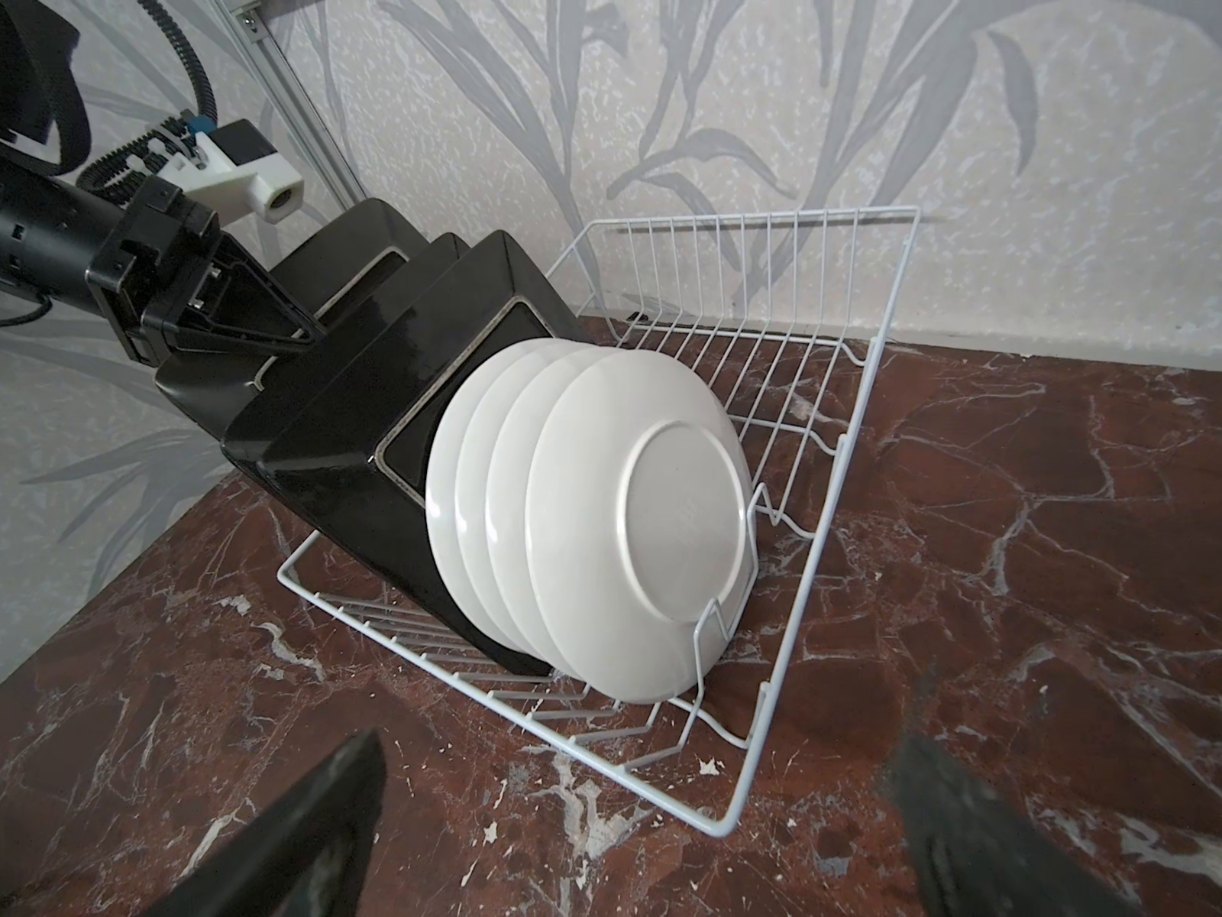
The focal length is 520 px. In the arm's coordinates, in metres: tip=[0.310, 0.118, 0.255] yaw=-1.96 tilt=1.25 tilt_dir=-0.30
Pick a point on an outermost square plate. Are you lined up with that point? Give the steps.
Outermost square plate: at (330, 247)
Spot straight below the gripper: (754, 911)
Offset right in the picture ~ -0.216 m
Offset up in the picture ~ 0.326 m
Picture right, in the arm's axes = (cos(yaw), sin(yaw)) = (cos(-1.96), sin(-1.96)) = (-0.379, -0.925)
Picture up, in the arm's axes = (-sin(yaw), cos(yaw)) = (0.925, -0.379)
Move = offset right * picture right + offset up * picture up = -0.216 * (-0.379, -0.925) + 0.326 * (0.925, -0.379) = (0.383, 0.076) m
Goal = tip + move = (0.310, 0.118) + (0.383, 0.076) = (0.693, 0.194) m
Length of the move = sqrt(0.383**2 + 0.076**2) = 0.390 m
Lined up (within 0.02 m)? 0.390 >= 0.02, so no
